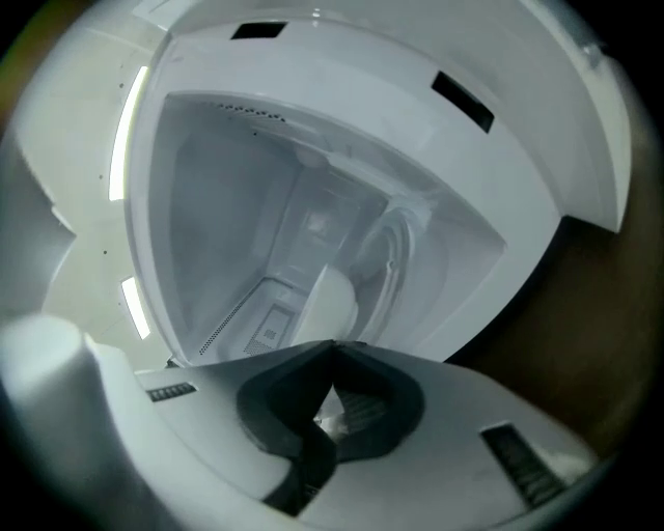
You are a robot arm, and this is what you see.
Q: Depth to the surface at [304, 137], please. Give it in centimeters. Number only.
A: 7.5
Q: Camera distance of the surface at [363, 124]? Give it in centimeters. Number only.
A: 3.7
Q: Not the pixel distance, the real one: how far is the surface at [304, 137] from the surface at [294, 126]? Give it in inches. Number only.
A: 0.7
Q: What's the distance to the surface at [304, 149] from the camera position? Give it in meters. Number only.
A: 0.114
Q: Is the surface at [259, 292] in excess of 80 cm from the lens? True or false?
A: false
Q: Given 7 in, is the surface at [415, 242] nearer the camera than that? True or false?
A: true
